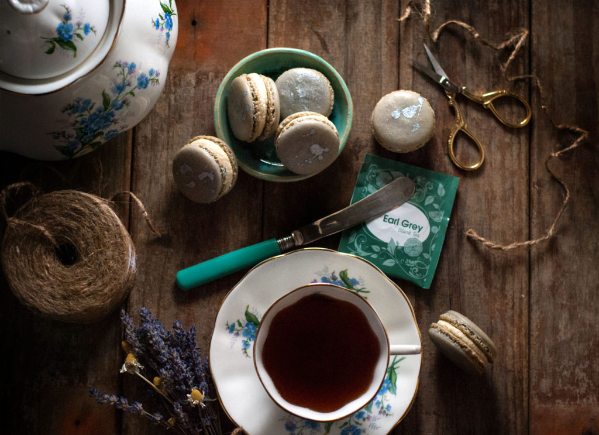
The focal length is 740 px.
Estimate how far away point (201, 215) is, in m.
0.508
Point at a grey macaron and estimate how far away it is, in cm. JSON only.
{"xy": [463, 341], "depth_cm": 47.4}
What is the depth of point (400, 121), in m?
0.491
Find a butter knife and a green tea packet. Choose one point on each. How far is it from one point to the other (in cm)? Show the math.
Butter knife: pixel (300, 234), depth: about 49.3 cm
Green tea packet: pixel (403, 223), depth: about 50.5 cm
Offset across the image: about 7.1 cm
Depth offset = 50.5 - 49.3 = 1.2 cm
Distance = sqrt(offset across the image^2 + depth offset^2) = sqrt(7.1^2 + 1.2^2) = 7.2 cm
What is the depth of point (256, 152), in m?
0.503
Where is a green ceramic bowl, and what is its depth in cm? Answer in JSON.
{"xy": [273, 68], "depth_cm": 50.2}
